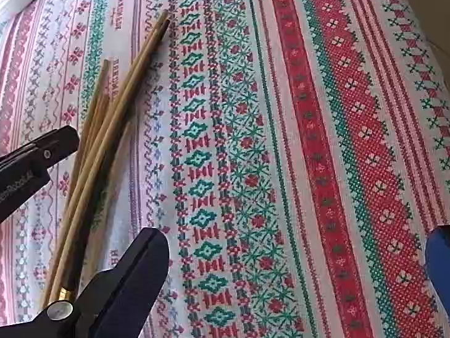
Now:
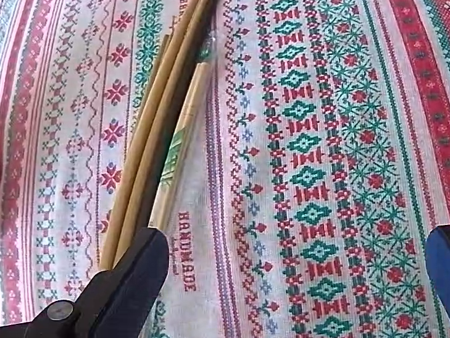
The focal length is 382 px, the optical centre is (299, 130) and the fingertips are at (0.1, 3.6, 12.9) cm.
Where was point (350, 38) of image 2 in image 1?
[242, 87]
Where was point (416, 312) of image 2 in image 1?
out of view
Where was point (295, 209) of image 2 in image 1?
[194, 246]
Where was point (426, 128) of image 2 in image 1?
[304, 168]
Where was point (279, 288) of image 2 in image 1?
[183, 314]
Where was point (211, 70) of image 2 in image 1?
[133, 126]
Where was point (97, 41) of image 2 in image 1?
[54, 103]
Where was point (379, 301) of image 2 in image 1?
[262, 329]
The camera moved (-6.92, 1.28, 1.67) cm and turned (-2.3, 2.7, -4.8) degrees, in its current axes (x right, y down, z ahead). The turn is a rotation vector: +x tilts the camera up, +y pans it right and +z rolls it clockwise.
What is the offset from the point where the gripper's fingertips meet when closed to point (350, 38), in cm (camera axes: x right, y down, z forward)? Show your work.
Match in image 1: (242, 87)
Lens distortion: small
Corrected for the turn = (242, 87) rotated by (2.3, -2.7, 4.8) degrees = (228, 66)
Parallax in x = 228 − 350 = -122 px
Pixels from centre = 228 − 299 = -71 px
Depth = (focal length × move right − pixels from centre × move ahead) ÷ parallax = (382 × (-6.92) − (-71) × 1.67) ÷ (-122) = (-2643.44 − (-118.57)) ÷ (-122) = -2524.87 ÷ (-122) = 20.7 cm
Right of the camera ≈ 2.9 cm
Down from the camera ≈ -5.1 cm
From the fingertips = (right, down, depth) − fingertips = (2.9, -5.1, 20.7) − (0.1, 3.6, 12.9) = (2.8, -8.7, 7.8) cm
Between the fingers? no
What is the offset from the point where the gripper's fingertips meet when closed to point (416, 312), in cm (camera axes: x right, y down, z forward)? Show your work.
Match in image 1: out of view, so can't triangulate
Depth by eye ≈ 14.8 cm
Right of the camera ≈ 5.1 cm
Down from the camera ≈ 8.0 cm
From the fingertips = (right, down, depth) − fingertips = (5.1, 8.0, 14.8) − (0.1, 3.6, 12.9) = (5.0, 4.4, 1.9) cm
Between the fingers? no
